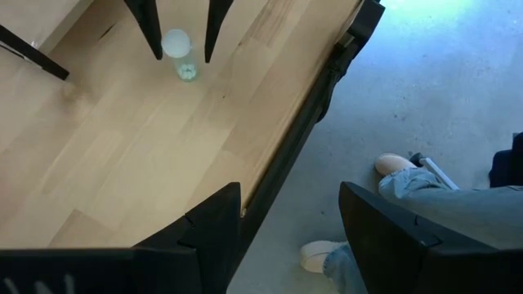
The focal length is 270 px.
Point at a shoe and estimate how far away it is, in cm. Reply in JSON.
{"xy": [391, 162], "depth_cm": 107.7}
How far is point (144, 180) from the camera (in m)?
0.275
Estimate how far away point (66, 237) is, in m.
0.257
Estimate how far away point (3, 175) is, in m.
0.263
